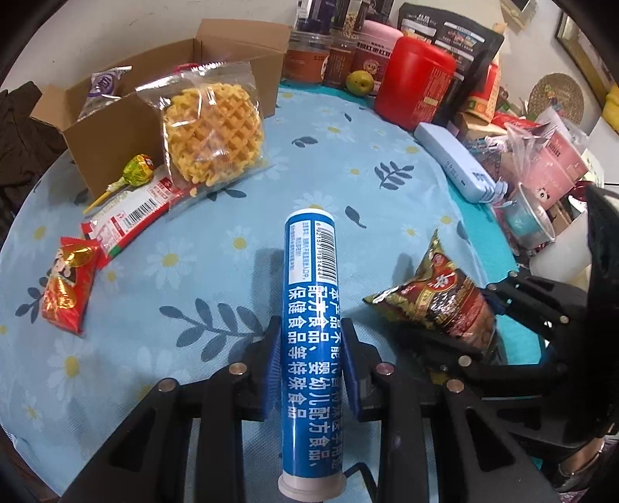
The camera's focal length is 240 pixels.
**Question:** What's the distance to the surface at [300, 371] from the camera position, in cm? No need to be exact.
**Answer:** 9 cm.

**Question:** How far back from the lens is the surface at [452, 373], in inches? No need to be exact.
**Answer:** 4 in.

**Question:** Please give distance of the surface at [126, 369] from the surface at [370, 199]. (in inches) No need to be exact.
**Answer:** 9 in.

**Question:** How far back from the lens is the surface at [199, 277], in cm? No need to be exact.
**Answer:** 14 cm.

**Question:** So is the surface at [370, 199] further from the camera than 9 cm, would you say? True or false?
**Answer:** True.

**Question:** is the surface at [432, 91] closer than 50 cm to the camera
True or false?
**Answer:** True.

